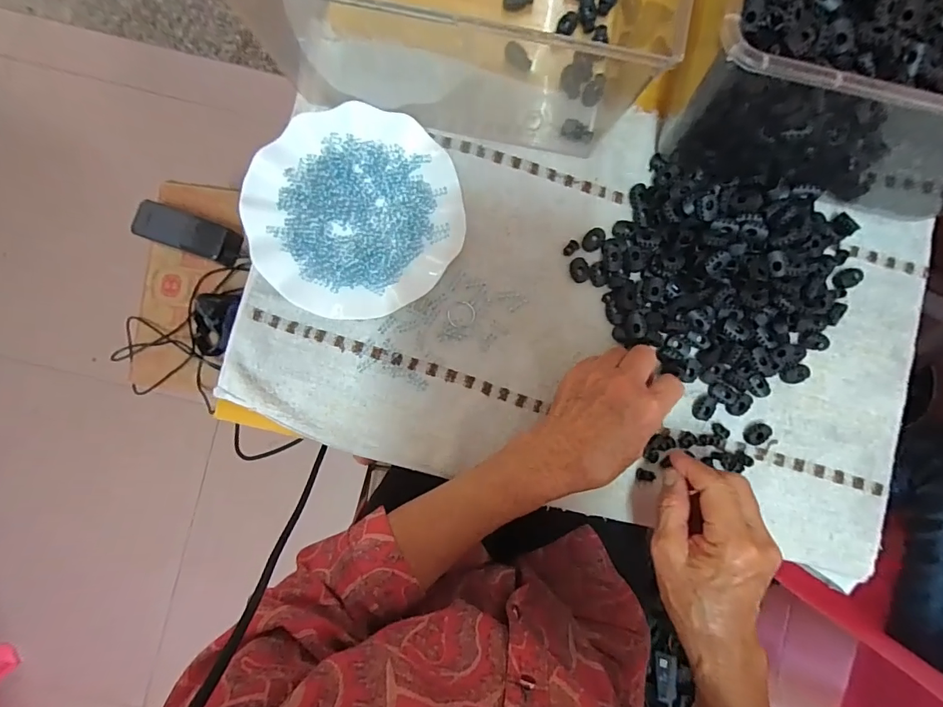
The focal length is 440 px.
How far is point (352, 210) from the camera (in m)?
0.37
